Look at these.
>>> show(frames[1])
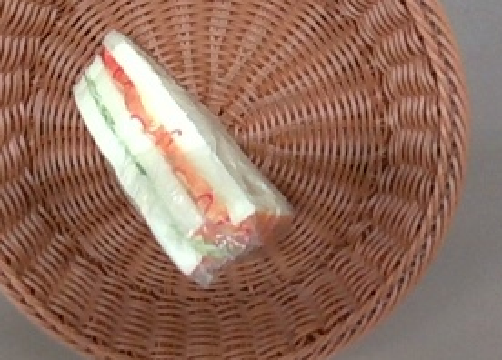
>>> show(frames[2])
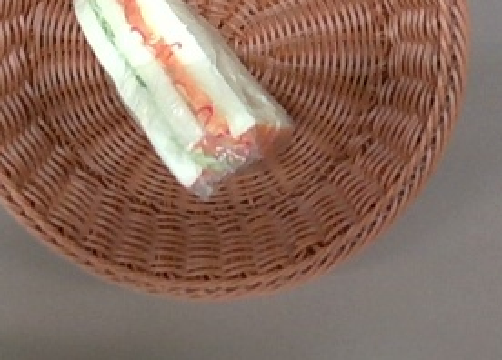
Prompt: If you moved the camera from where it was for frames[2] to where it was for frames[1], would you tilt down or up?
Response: Up.

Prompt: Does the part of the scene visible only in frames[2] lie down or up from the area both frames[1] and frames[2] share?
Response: Down.

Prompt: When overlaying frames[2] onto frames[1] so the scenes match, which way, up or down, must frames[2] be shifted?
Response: Down.

